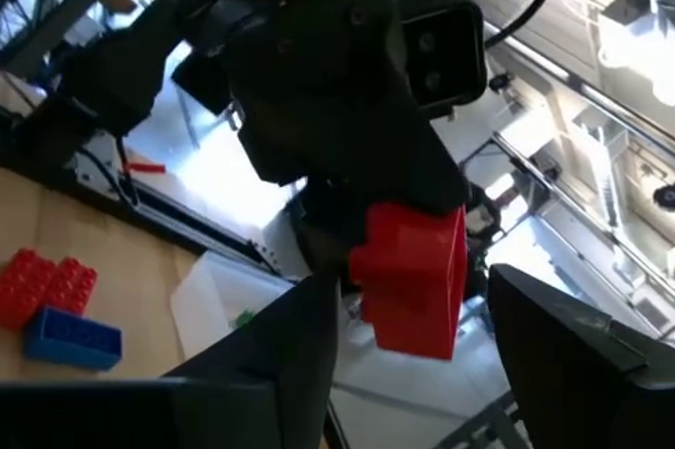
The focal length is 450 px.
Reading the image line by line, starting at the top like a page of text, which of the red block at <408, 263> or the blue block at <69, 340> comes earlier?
The red block
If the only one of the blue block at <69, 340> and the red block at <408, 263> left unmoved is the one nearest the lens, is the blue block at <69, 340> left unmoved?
No
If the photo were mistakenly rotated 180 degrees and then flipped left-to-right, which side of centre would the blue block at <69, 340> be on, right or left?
Left
